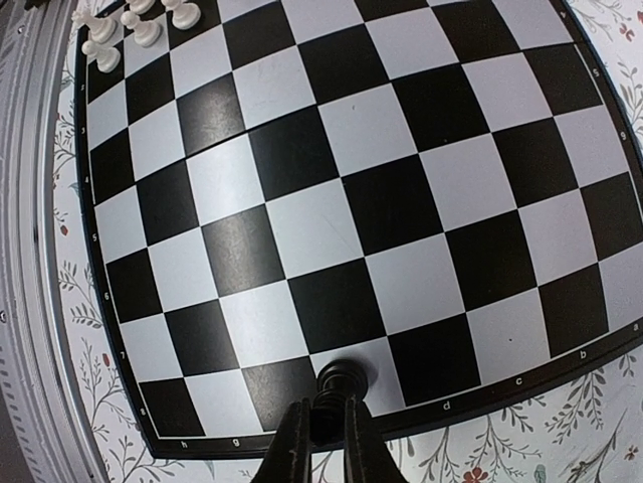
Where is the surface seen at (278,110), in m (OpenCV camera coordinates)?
(-0.018, -0.054, 0.135)

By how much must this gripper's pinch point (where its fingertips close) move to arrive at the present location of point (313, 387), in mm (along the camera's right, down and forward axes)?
(-5, 8, 37)

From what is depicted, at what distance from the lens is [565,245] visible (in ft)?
0.371

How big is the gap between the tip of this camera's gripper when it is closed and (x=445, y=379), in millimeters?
54

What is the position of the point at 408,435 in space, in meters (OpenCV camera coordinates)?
(0.035, 0.081, 0.124)

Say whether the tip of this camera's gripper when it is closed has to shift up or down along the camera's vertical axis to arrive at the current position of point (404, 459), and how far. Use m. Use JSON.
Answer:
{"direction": "down", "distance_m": 0.053}

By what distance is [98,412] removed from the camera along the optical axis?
173 millimetres

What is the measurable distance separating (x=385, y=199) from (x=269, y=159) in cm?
4.9

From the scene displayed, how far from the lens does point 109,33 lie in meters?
0.155

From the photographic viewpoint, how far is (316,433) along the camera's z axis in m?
0.076

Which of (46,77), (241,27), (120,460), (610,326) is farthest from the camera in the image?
(46,77)

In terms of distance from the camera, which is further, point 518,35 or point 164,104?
point 164,104

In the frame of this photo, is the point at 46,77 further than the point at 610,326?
Yes

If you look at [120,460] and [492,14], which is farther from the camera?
[120,460]

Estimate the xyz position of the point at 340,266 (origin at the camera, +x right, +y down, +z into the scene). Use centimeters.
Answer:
(0.6, 1.0, 12.9)

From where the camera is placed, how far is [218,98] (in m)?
0.141

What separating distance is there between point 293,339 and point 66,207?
0.173 metres

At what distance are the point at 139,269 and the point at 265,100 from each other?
97mm

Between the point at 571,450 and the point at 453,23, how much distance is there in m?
0.216

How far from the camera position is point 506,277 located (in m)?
0.118

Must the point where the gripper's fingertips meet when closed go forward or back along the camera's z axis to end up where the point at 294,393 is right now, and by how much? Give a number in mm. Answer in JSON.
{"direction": "forward", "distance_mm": 38}

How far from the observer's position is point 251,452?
13.5 cm

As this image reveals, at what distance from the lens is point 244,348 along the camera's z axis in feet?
0.445

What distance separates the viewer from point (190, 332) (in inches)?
5.55

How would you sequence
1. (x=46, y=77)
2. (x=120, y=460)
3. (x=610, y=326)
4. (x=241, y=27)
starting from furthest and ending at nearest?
(x=46, y=77) → (x=120, y=460) → (x=241, y=27) → (x=610, y=326)

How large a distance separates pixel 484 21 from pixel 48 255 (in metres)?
0.289

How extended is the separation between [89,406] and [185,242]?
150 mm
